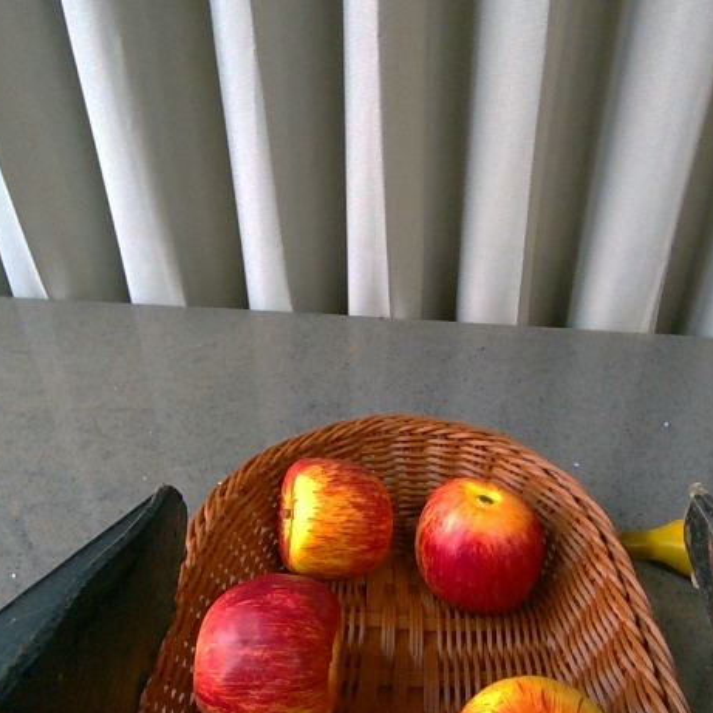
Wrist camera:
Input: How far in front of the tool tip does the apple basket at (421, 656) sit along the approach axis, ignoring sideways offset? A rough figure will do. Tell me briefly.
Output: Something like 0.13 meters.
